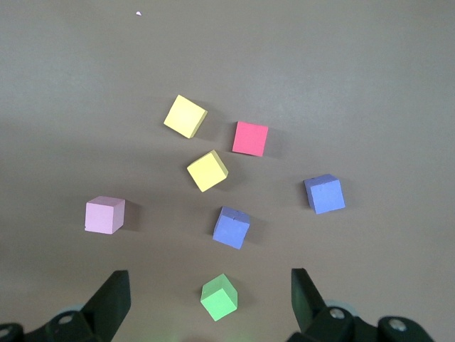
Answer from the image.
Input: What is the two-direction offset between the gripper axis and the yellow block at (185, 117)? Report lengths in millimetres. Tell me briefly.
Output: It's 69 mm to the left and 122 mm up.
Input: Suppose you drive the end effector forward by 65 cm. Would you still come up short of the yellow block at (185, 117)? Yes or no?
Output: No
